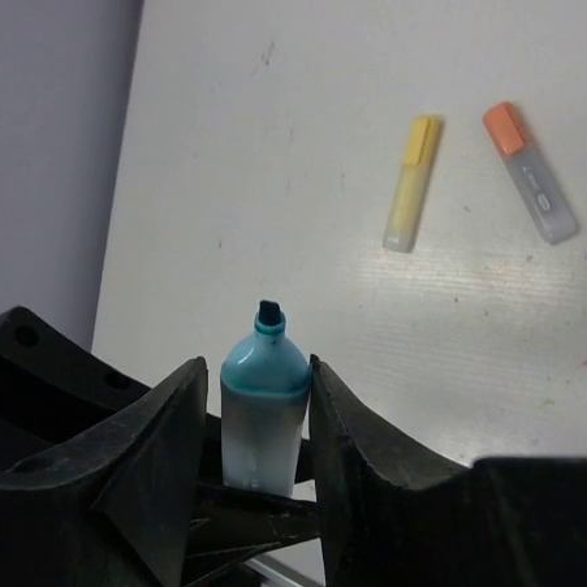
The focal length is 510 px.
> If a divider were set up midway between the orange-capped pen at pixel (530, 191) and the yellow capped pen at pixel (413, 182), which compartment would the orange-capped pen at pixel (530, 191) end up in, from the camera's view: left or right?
right
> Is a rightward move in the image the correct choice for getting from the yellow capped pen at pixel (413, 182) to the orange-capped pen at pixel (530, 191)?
yes
